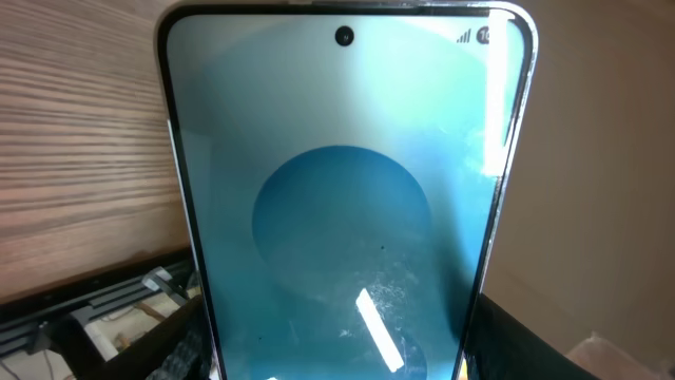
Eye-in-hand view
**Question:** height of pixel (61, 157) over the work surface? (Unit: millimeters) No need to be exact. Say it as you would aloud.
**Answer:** zero millimetres

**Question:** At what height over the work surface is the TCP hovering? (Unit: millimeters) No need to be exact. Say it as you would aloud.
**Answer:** two hundred twenty-three millimetres

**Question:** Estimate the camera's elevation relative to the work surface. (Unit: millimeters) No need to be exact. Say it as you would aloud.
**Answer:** two hundred thirty millimetres

